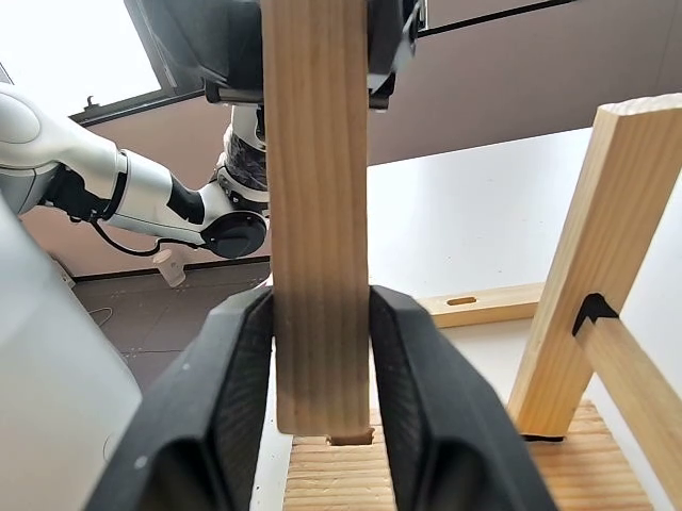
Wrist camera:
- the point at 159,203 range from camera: 327 mm
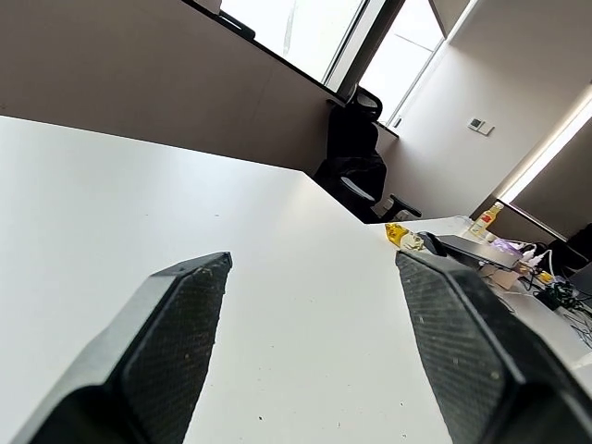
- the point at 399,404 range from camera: 269 mm
